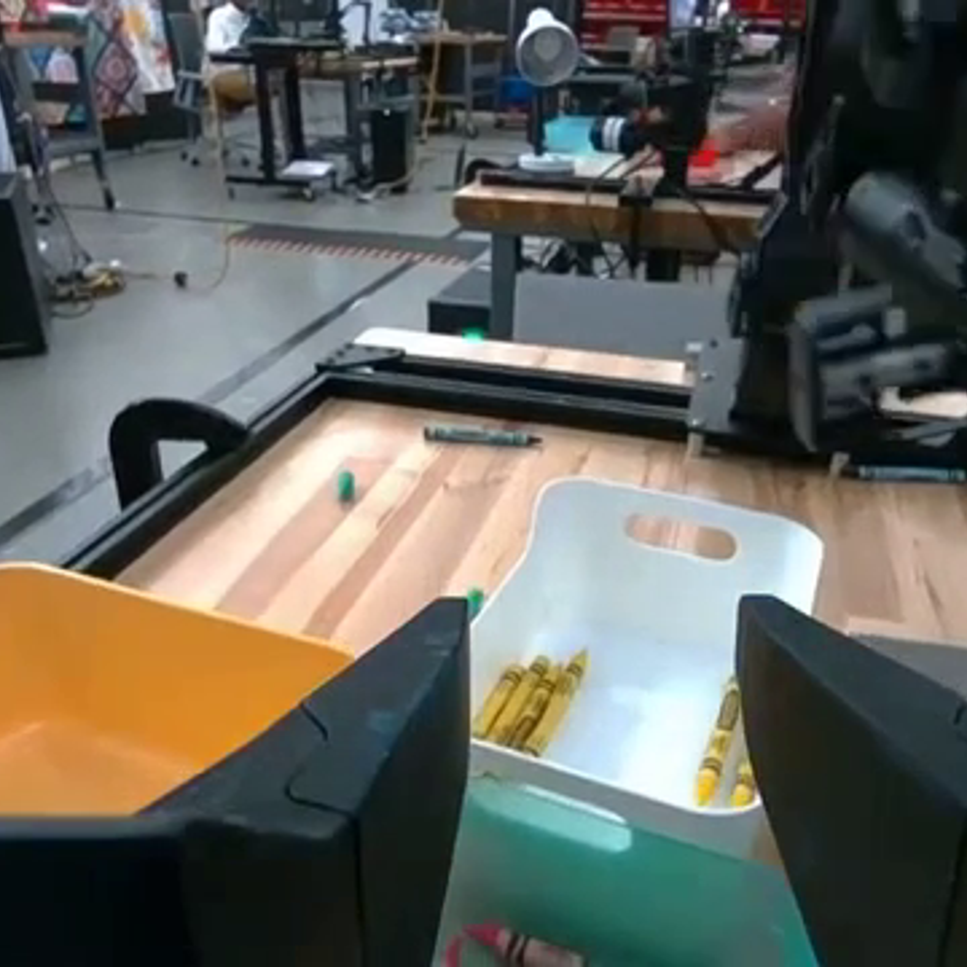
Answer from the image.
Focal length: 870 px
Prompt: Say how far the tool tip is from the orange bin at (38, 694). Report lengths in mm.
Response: 362

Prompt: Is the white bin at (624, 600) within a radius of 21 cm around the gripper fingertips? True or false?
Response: false

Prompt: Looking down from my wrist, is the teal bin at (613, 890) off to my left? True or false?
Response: false

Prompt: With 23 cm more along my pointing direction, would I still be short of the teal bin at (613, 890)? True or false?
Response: false

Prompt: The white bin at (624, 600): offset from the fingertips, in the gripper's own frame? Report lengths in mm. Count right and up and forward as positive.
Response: 38, -161, 326

